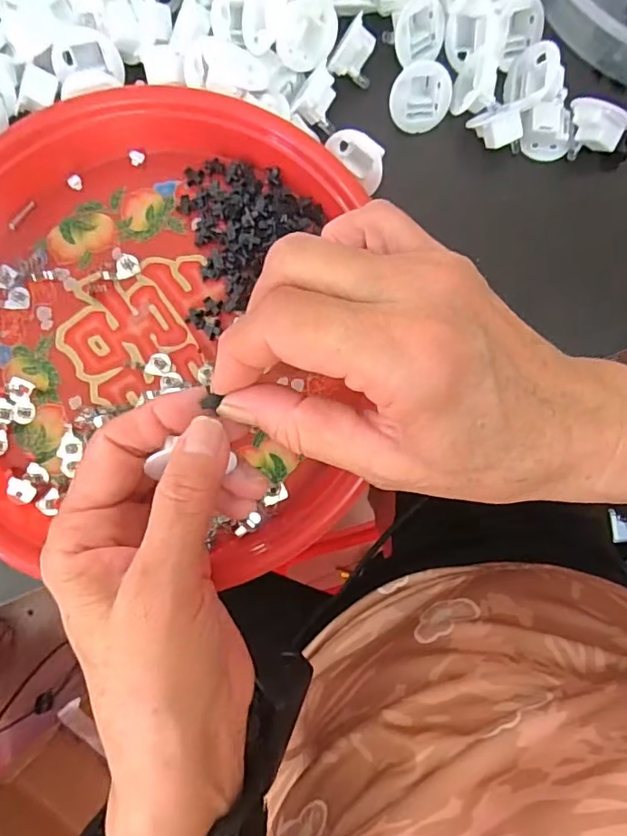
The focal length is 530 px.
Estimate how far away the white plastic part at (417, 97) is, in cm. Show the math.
Opposite edges: (420, 60), (420, 134)
True size ≈ 3.9 cm
Size in pixels = 134 - 60 = 74 px
Depth = focal length × true size / size in pixels = 530 × 3.9 / 74 = 27.9 cm
